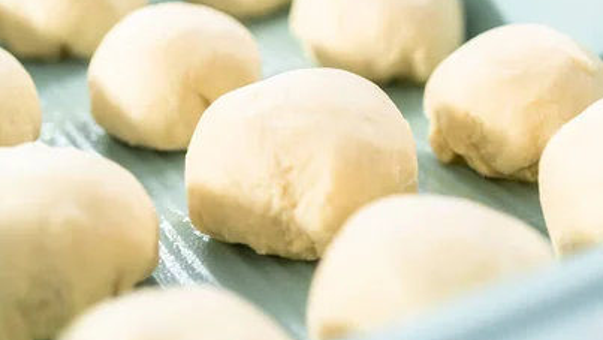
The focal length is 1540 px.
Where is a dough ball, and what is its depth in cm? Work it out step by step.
Pixel: (415, 261)
Edge pixels: (310, 294), (528, 225)
Size in pixels = √((528 − 310)² + (294 − 225)²) = 229 px
Actual size ≈ 4.9 cm
Depth = focal length × actual size / size in pixels = 1540 × 4.9 / 229 = 33.0 cm
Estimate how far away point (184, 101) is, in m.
0.447
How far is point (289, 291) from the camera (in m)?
0.391
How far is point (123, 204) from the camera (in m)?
0.373
